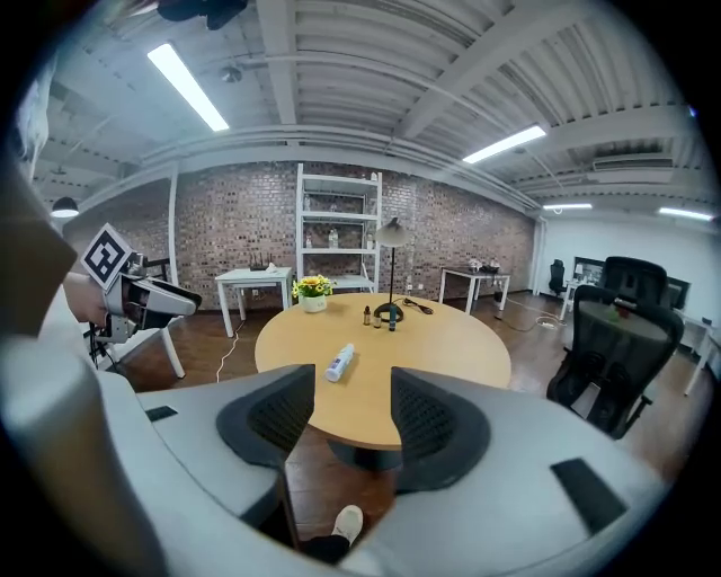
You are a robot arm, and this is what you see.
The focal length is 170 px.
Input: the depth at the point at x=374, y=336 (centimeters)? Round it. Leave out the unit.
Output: 63
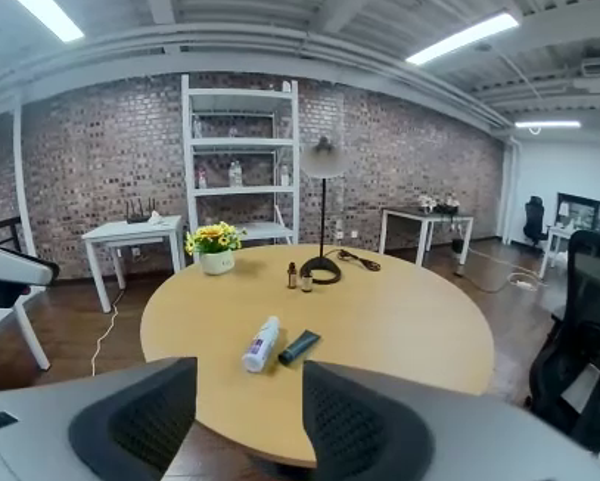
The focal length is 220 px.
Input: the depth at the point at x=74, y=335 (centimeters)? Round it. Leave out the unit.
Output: 114
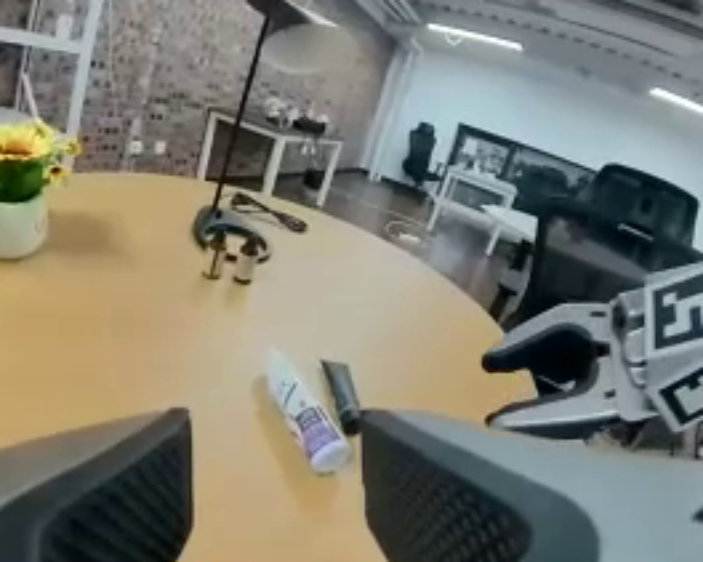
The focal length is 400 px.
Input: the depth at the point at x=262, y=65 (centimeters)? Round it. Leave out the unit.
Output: 334
